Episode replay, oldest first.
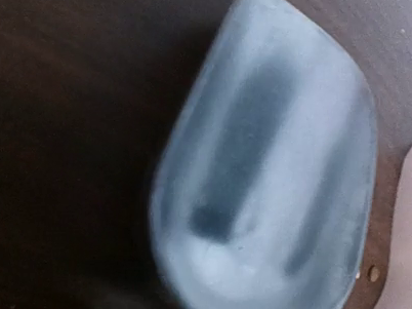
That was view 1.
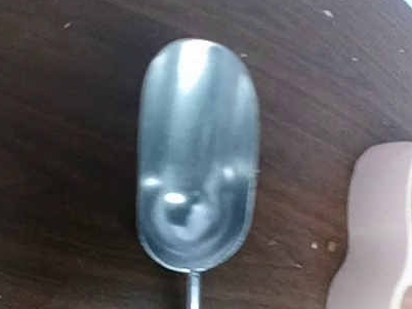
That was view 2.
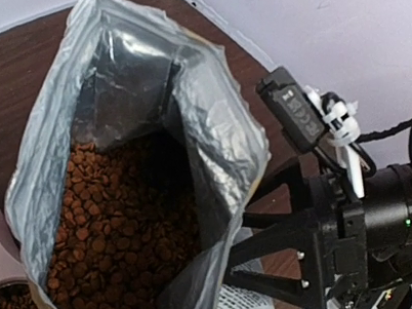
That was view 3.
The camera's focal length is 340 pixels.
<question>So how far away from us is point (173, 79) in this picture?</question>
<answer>20.8 cm</answer>
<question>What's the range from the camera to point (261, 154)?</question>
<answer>16.4 cm</answer>
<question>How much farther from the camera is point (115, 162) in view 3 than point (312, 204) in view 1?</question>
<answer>16.6 cm</answer>
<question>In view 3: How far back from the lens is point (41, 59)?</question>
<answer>54.9 cm</answer>
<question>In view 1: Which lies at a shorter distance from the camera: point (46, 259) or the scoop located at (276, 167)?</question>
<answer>point (46, 259)</answer>
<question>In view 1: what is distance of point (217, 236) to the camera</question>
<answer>9.1 cm</answer>
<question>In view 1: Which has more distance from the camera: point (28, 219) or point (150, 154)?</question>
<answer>point (150, 154)</answer>
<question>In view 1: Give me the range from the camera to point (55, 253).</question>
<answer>7.9 cm</answer>
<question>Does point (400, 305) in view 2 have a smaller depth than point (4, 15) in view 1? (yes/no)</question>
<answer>no</answer>
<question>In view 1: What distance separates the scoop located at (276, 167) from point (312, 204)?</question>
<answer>1.8 cm</answer>
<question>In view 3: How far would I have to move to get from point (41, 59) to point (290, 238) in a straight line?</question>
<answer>54.1 cm</answer>
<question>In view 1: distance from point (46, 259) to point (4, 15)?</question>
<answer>6.6 cm</answer>
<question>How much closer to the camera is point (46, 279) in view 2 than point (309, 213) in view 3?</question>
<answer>3.2 cm</answer>
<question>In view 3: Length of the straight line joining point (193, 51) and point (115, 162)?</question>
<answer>13.0 cm</answer>
